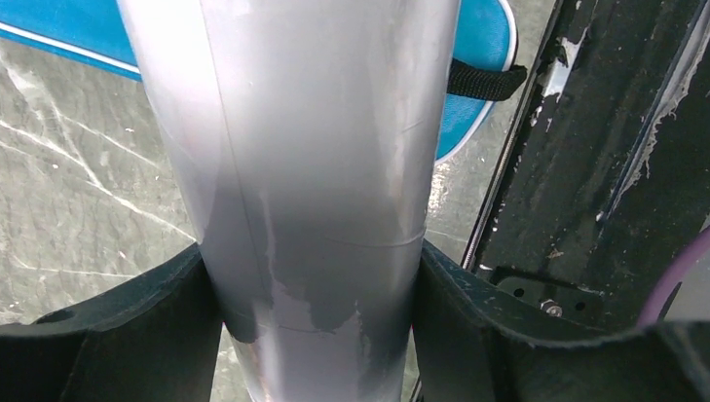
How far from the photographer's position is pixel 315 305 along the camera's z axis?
0.313 ft

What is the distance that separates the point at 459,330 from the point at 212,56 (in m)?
0.069

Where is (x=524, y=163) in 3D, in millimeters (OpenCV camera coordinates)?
(96, -22, 240)

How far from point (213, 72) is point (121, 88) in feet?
0.621

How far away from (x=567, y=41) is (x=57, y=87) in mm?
272

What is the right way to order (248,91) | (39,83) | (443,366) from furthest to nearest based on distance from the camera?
1. (39,83)
2. (443,366)
3. (248,91)

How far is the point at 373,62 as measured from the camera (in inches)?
2.55

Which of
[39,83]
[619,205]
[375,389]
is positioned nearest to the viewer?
[375,389]

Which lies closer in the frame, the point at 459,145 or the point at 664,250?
the point at 459,145

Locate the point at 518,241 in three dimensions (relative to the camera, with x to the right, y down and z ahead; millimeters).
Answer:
(98, 24, 255)

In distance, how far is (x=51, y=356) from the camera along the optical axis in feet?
0.173

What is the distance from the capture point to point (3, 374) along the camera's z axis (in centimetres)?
4.8

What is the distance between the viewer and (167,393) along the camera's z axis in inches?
3.53

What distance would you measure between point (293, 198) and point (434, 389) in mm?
66

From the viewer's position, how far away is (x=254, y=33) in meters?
0.061

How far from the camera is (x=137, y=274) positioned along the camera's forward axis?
254 mm

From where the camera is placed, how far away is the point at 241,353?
119 millimetres

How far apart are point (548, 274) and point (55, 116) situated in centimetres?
30.0

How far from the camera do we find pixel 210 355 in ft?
0.390

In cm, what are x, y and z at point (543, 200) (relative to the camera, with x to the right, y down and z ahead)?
(10.9, -0.1, 24.7)

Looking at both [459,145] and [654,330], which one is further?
[459,145]

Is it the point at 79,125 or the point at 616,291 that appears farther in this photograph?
the point at 616,291

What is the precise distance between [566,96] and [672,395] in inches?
8.78
